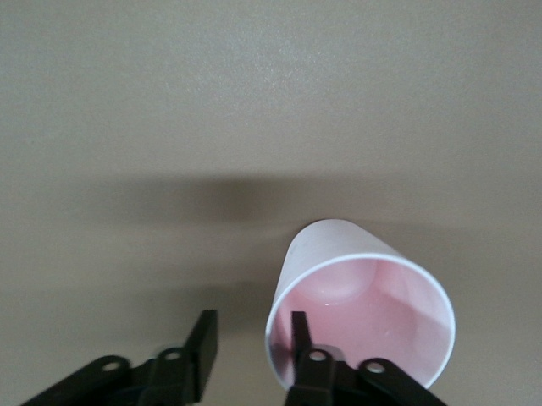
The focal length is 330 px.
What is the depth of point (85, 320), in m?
0.22
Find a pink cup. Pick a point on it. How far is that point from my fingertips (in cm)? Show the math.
Where the fingertips would meet: pixel (253, 330), depth ≈ 16.4 cm
Pink cup: pixel (371, 304), depth ≈ 19.0 cm
Ahead = object depth - fingertip depth = 19.0 - 16.4 = 2.6 cm
Right of the fingertips ≈ 6.7 cm
Down from the fingertips ≈ -0.6 cm
Total distance = √(ahead² + right² + down²) = √(2.6² + 6.7² + (-0.6)²) = 7.2 cm
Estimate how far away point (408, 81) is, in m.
0.19
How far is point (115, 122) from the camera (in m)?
0.19
